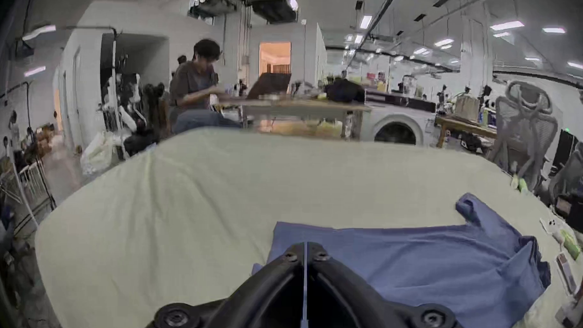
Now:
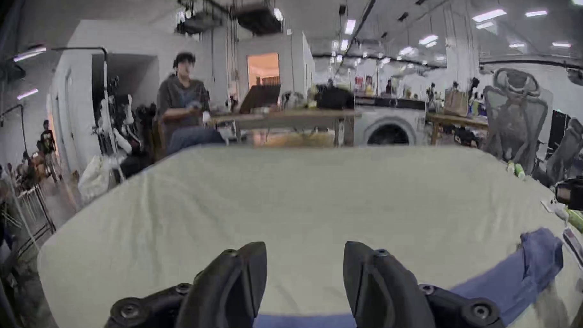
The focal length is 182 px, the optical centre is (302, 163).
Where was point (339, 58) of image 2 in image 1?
[352, 52]
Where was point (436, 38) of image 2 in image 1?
[452, 42]
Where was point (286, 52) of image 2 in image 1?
[299, 42]
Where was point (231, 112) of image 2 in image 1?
[239, 97]
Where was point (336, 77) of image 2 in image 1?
[348, 70]
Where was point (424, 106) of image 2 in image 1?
[434, 108]
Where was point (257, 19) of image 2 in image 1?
[272, 7]
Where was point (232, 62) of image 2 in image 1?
[243, 47]
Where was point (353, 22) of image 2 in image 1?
[369, 17]
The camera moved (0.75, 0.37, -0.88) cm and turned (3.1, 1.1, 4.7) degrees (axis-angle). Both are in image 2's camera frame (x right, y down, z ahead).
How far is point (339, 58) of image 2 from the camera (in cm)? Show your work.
Same point in image 1: (352, 52)
Lens distortion: too large to triangulate
Depth by eye: about 636.2 cm
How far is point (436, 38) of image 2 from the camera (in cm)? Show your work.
Same point in image 1: (452, 42)
Lens distortion: too large to triangulate
Depth by eye: about 453.9 cm
